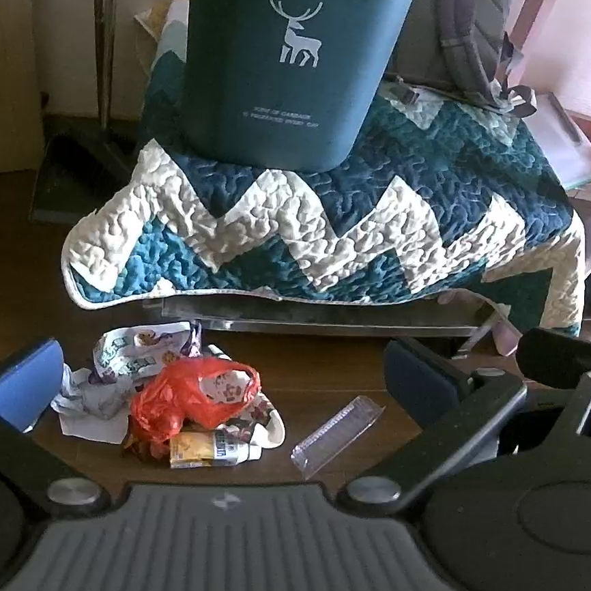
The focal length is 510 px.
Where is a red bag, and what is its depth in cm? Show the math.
Pixel: (174, 400)
Opposite edges: (185, 358), (203, 427)
Size in the image = sqrt((203 - 185)^2 + (427 - 358)^2) = 71 px
Physical size: about 10.1 cm
Distance from the camera = focal length * physical size / size in the image = 510 * 10.1 / 71 = 72.5 cm
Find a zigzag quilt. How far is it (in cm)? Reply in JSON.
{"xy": [447, 196], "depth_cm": 58.4}
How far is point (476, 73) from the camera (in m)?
0.682
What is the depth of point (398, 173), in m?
0.600
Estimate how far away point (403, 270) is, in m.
0.627
